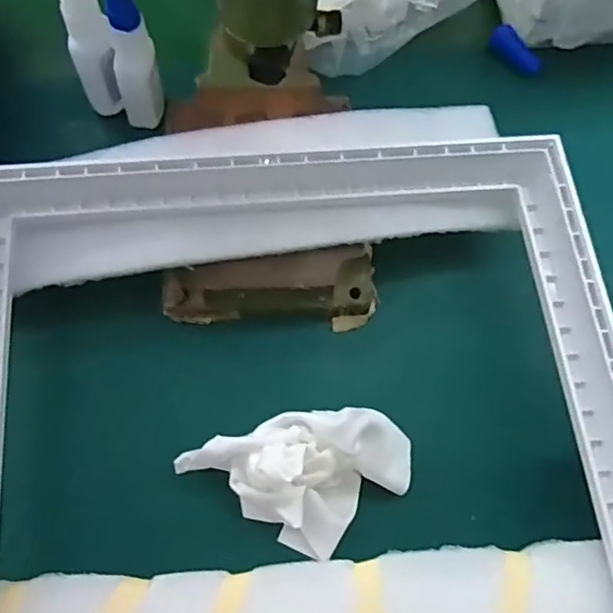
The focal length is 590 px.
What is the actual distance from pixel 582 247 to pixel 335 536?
199 millimetres

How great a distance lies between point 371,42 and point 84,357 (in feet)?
0.909

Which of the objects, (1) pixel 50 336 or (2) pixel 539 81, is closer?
(1) pixel 50 336

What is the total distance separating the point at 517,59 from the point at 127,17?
0.877 ft

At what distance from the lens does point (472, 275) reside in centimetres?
38.8

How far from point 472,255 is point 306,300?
119 millimetres

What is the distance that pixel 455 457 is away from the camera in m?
0.337

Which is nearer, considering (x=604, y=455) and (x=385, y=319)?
(x=604, y=455)

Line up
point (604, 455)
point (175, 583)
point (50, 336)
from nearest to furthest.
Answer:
point (175, 583) < point (604, 455) < point (50, 336)

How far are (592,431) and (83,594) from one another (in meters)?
0.257

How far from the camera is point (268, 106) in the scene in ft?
1.243

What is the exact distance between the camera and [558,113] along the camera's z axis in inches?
18.10

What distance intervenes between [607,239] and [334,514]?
275mm

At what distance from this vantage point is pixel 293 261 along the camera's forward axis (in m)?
0.342

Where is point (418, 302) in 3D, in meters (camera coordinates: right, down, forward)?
(0.070, -0.001, 0.377)

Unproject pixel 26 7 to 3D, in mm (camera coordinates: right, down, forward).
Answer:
(-210, -221, 450)

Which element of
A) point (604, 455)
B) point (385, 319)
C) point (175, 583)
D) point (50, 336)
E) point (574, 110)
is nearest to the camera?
point (175, 583)

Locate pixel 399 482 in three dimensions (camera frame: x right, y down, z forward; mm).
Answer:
(50, 97, 317)

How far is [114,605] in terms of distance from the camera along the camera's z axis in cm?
25.6

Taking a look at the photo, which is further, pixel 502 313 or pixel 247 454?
pixel 502 313

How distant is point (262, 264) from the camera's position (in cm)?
34.1

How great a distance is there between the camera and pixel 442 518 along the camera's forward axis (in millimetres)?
322

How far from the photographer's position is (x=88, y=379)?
1.096 feet
